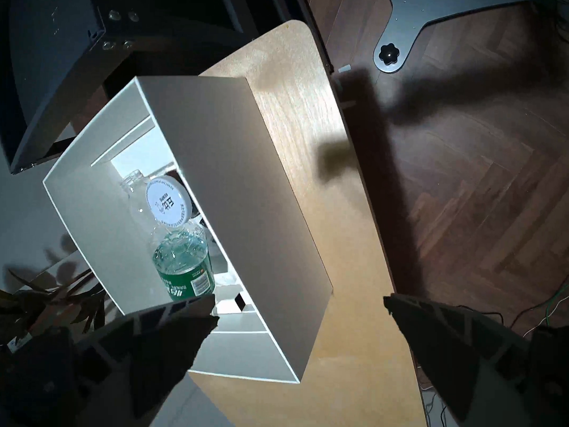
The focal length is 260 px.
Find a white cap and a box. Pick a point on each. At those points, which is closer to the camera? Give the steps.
White cap: at (169, 201), depth ~ 25.2 cm
Box: at (202, 124), depth ~ 19.2 cm
Depths: 19.2 < 25.2
Answer: box
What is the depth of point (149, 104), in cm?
15.1
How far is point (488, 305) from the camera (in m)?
1.09
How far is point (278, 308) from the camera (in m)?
0.23
